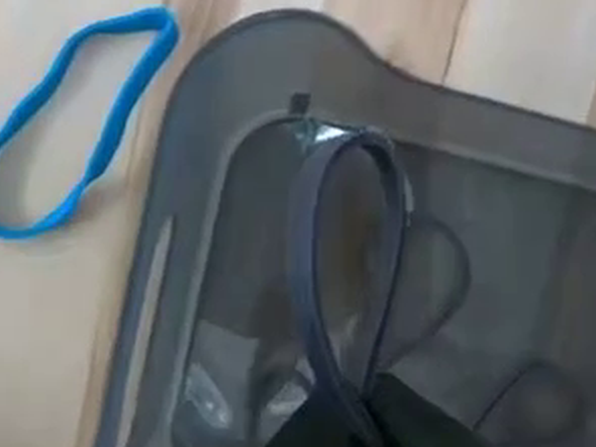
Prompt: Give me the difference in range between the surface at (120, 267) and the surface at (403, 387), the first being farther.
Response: 9.7 centimetres

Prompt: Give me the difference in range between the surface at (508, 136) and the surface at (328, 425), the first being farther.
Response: 12.0 centimetres

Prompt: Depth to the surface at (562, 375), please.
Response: 21.1 centimetres

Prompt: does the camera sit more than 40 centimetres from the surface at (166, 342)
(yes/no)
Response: No

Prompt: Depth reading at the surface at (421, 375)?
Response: 20.6 centimetres

